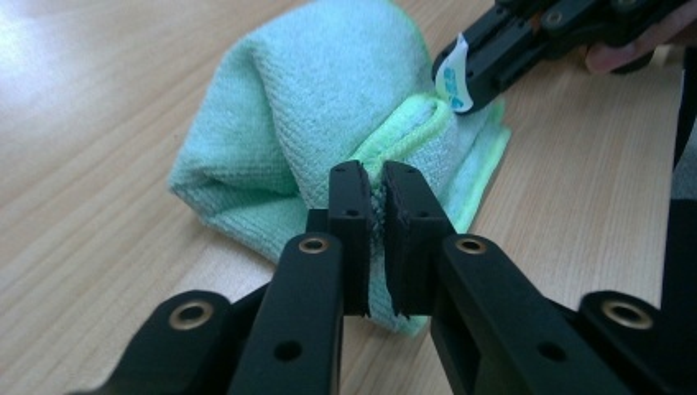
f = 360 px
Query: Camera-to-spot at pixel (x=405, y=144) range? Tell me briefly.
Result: I'd estimate 11.3 cm.
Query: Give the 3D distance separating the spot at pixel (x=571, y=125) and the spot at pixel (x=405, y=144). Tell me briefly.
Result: The distance is about 12.4 cm.
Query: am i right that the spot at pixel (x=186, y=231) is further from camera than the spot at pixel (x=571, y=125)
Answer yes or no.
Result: No.
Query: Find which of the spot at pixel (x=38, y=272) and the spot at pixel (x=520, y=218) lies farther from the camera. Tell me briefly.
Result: Looks like the spot at pixel (x=520, y=218).
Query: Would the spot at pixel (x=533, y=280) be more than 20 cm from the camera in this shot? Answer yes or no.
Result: No.
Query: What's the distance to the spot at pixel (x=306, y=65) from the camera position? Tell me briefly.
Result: Roughly 12.6 cm.
